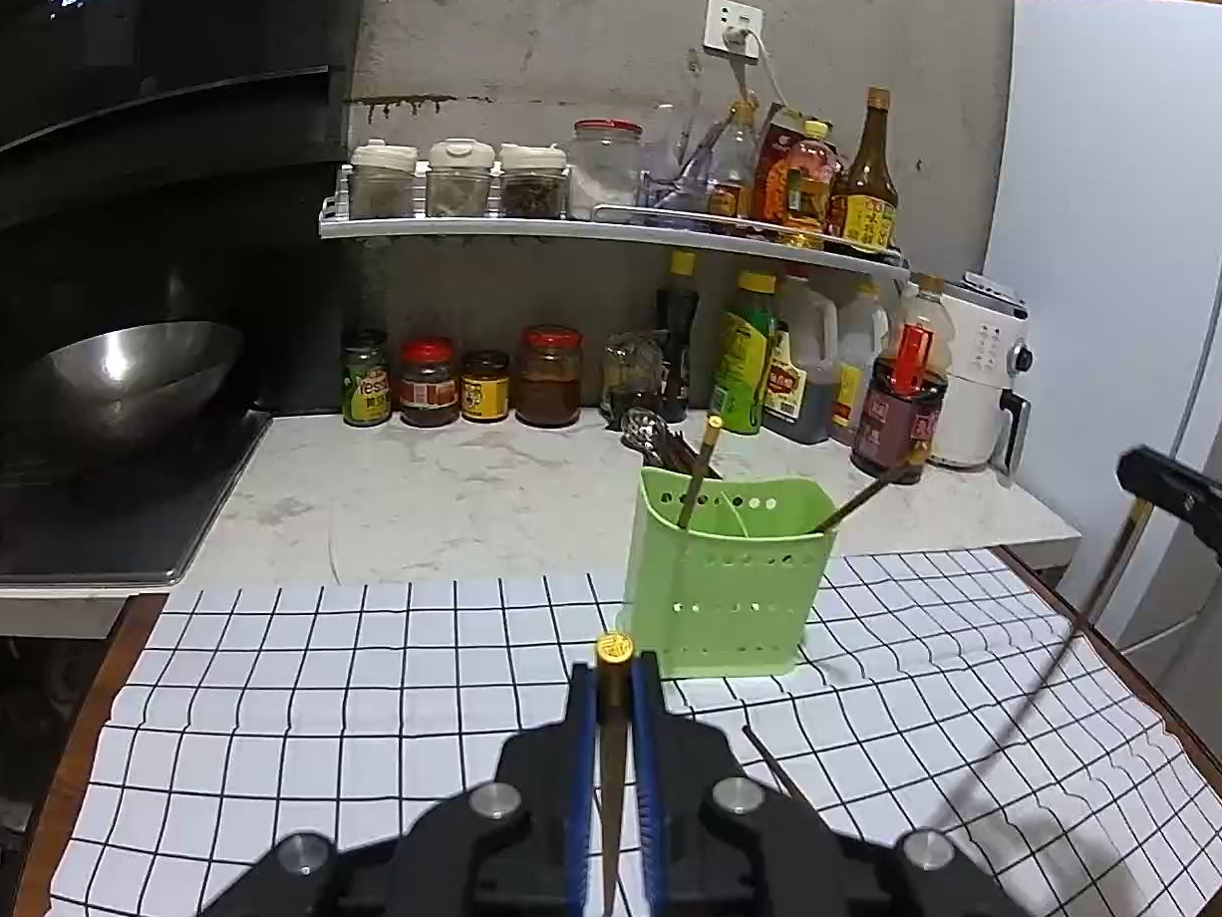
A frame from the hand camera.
Which way, closer to the camera or farther from it, must the wok be carried to arrive at the green perforated utensil holder at [717, 596]?
Closer
Does the green perforated utensil holder at [717, 596] measure narrower than 20 cm?
Yes
Compared to the green perforated utensil holder at [717, 596], does the wok lie to the left or the right in this wrist-camera image?
Left
In the wrist camera image, which vertical direction is the wok from the green perforated utensil holder at [717, 596]? Reply with down or up.
Up
